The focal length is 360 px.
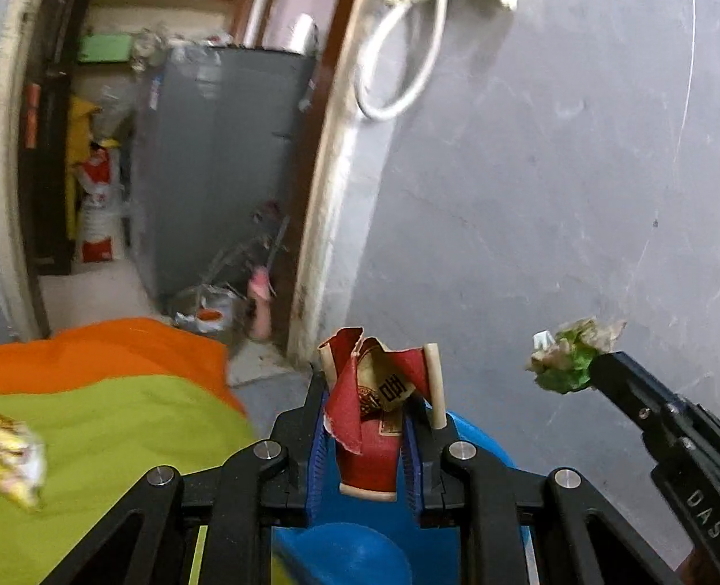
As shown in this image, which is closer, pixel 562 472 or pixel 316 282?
pixel 562 472

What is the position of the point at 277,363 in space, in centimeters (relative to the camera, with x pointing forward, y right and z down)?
(101.9, -24.5, 21.1)

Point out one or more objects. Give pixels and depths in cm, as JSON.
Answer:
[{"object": "torn red carton", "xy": [368, 423], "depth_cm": 9.8}]

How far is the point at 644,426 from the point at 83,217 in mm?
1674

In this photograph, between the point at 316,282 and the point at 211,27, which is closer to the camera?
the point at 316,282

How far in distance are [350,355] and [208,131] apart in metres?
0.995

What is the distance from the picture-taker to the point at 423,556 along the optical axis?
407mm

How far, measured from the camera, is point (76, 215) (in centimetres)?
111.7

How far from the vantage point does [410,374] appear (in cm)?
9.1

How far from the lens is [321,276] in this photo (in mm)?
896

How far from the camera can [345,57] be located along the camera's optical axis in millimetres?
653

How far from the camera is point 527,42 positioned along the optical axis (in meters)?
0.471

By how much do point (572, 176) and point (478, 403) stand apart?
0.477 metres

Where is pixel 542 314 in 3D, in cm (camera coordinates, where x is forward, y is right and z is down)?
(55.6, 31.6, 3.8)

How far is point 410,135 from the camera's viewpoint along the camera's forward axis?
734 mm

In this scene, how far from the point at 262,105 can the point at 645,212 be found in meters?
0.996

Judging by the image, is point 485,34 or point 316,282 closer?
point 485,34

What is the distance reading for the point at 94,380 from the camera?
201 millimetres
